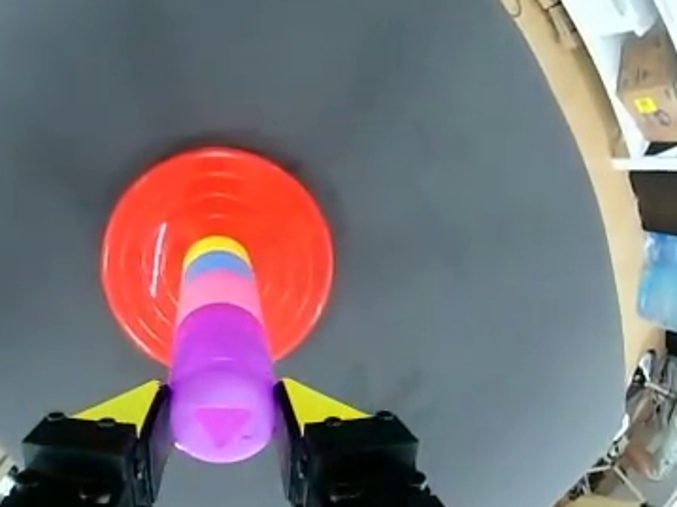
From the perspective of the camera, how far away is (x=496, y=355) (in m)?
0.39

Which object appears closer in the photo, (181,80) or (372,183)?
(181,80)

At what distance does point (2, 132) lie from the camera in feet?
0.71

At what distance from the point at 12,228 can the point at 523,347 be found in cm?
50.1

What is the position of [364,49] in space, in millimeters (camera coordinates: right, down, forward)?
(29, -164, 296)

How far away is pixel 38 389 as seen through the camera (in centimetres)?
25.7

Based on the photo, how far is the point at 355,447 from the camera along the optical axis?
0.08m

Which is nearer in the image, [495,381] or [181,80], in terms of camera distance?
[181,80]

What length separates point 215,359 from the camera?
10.3 cm

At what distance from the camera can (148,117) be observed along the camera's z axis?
0.26m

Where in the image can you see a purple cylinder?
(221, 381)

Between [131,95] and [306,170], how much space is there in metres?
0.14

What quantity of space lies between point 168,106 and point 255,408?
24.5 cm

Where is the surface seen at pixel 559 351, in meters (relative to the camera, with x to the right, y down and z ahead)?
(0.275, 0.115, 0.421)

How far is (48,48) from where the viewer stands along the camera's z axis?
8.61 inches

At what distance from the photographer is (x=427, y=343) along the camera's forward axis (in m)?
0.36

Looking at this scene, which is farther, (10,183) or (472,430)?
(472,430)

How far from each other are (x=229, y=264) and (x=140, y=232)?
9.6 cm
